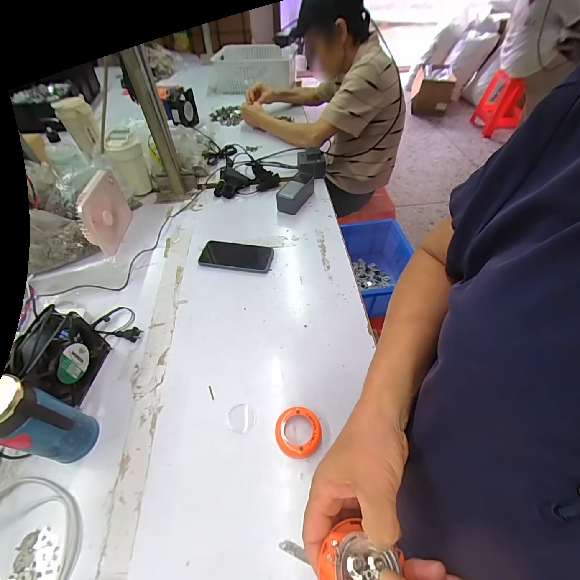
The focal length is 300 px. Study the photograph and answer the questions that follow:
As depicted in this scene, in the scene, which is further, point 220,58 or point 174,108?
point 220,58

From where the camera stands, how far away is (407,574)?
216 millimetres

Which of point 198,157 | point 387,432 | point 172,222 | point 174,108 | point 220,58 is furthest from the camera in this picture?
point 220,58

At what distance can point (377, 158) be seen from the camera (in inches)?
43.01

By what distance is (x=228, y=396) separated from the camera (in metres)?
0.479

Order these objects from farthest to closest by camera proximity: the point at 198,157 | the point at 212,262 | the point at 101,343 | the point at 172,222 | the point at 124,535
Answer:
the point at 198,157
the point at 172,222
the point at 212,262
the point at 101,343
the point at 124,535

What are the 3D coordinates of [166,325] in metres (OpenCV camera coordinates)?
(-0.237, 0.068, 0.568)

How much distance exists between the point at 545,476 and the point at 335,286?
18.27 inches

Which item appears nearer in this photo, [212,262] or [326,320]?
[326,320]

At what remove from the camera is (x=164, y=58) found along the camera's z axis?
1351 mm

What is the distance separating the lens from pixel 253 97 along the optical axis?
1056 mm

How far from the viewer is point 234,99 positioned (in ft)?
4.429

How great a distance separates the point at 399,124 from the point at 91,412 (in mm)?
1198

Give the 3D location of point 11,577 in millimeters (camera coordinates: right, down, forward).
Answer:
(-333, 343, 352)

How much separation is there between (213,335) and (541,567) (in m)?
0.485

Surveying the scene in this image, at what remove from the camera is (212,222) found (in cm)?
75.3

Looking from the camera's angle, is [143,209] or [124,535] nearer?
[124,535]

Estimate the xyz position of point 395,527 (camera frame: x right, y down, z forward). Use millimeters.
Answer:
(71, 161, 200)

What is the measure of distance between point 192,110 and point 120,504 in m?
1.127

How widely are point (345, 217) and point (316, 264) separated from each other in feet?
2.313

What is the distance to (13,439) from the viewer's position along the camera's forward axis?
0.341 meters

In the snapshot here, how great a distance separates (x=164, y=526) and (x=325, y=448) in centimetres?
22.9

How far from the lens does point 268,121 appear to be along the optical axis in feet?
3.152
